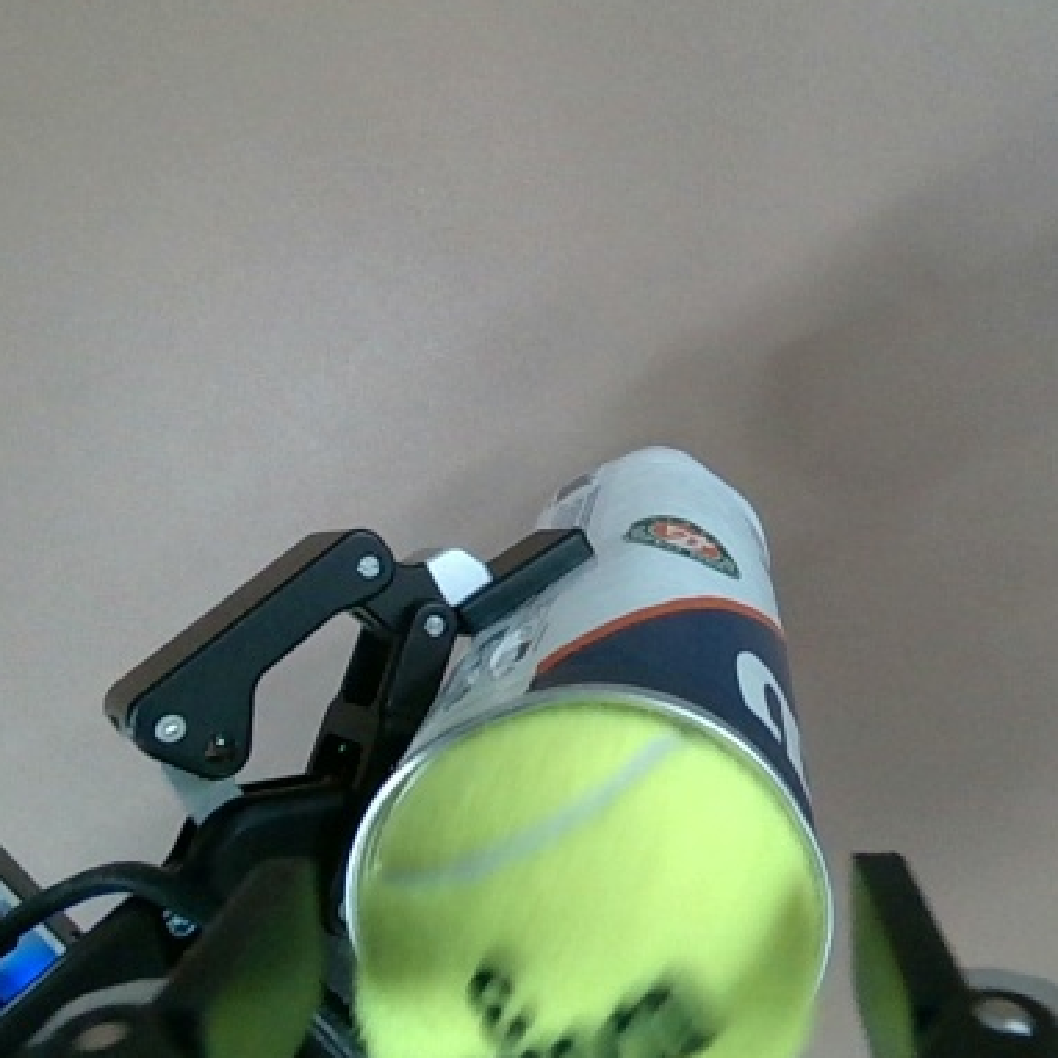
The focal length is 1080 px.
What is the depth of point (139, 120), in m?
0.425
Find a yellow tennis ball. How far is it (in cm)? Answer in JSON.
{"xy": [594, 943], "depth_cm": 14.1}
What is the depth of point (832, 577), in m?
0.435
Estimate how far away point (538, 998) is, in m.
0.141
